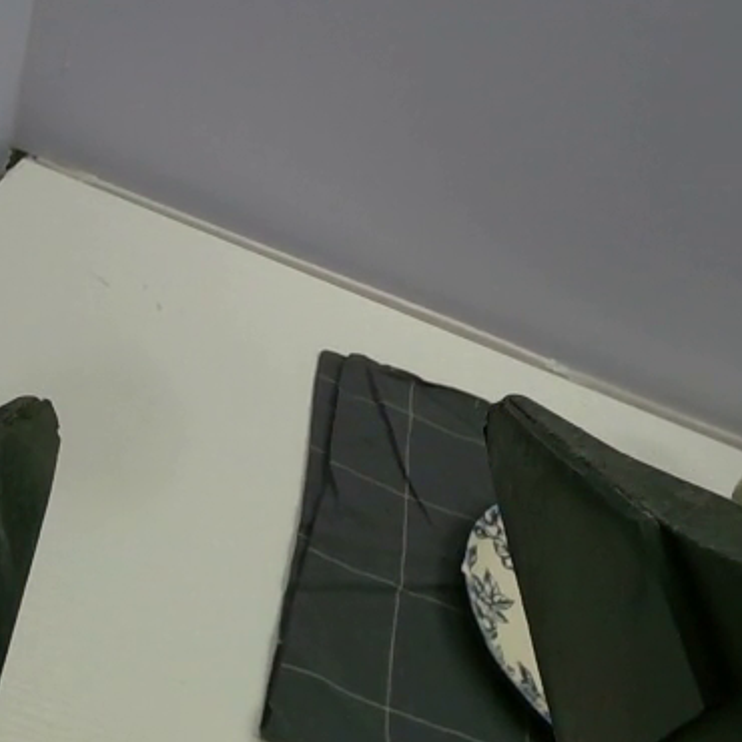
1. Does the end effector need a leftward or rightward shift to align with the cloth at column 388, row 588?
right
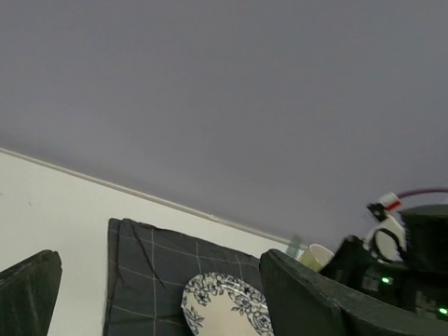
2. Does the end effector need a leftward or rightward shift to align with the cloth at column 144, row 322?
left
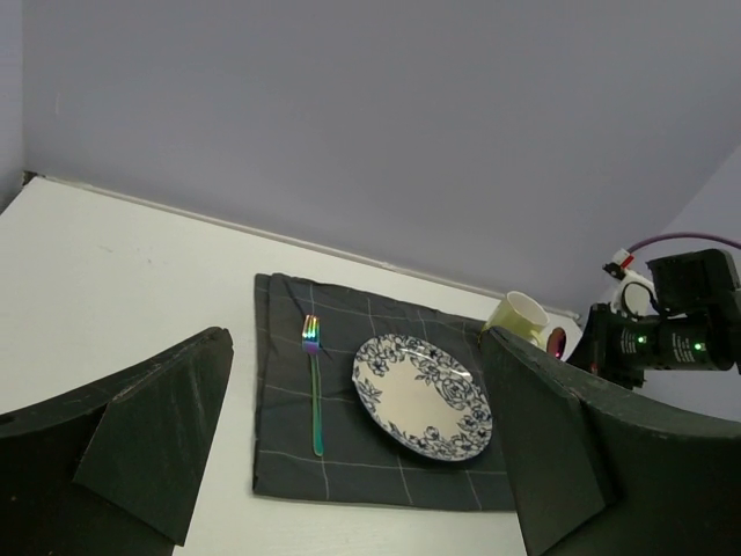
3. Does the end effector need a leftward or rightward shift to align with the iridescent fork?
left
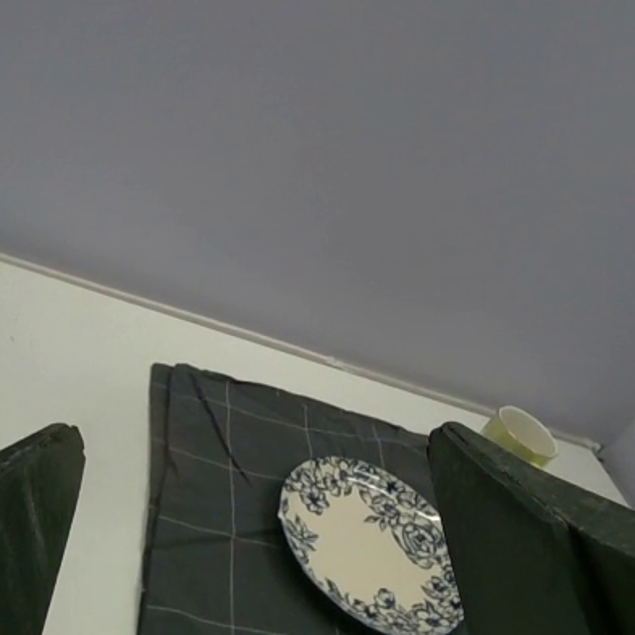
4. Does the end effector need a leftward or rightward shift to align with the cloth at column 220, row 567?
left
